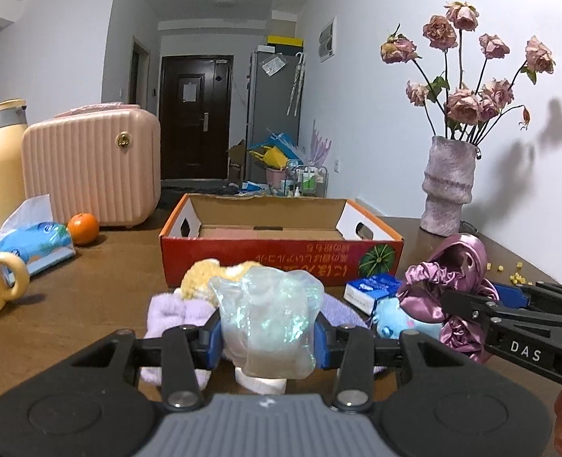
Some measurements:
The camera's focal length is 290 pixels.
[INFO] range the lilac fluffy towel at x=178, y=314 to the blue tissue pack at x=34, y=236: 32.8 centimeters.
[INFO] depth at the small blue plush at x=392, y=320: 27.0 centimeters.
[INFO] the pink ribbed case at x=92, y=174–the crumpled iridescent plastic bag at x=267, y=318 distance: 51.4 centimeters.
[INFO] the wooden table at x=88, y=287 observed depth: 32.7 centimeters.
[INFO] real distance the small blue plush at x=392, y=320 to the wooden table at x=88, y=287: 37.9 centimeters.
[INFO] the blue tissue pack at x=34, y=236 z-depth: 33.1 centimeters.
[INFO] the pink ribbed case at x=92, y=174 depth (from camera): 46.5 centimeters.
